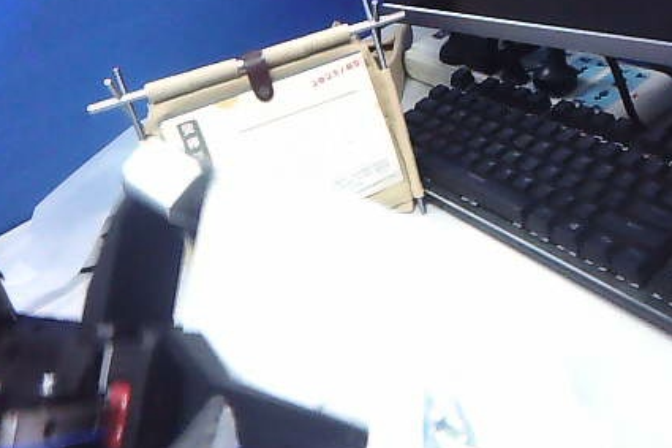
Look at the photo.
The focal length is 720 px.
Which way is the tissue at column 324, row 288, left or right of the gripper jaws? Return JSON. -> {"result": "left"}
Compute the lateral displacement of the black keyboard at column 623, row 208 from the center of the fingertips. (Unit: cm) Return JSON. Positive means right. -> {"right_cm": 15.5}
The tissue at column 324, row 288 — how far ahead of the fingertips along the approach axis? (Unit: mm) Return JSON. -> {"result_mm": 142}
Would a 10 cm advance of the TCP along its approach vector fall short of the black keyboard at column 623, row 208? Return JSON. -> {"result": true}
